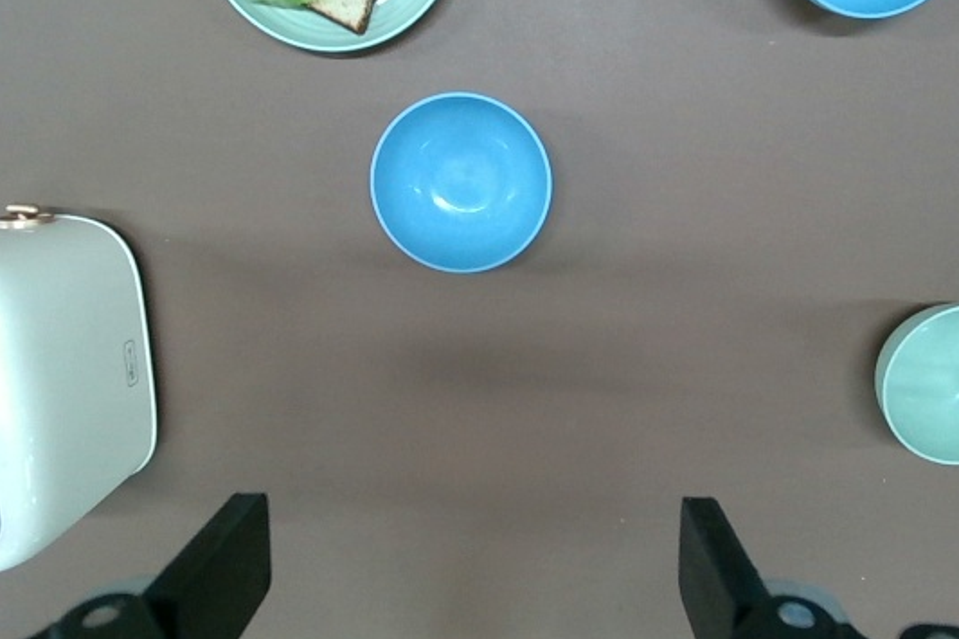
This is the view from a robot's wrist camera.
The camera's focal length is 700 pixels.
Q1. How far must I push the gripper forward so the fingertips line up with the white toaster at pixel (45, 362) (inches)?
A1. About 11.7 inches

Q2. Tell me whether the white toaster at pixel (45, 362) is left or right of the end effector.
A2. Left

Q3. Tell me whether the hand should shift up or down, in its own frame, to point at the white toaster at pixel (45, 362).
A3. Down

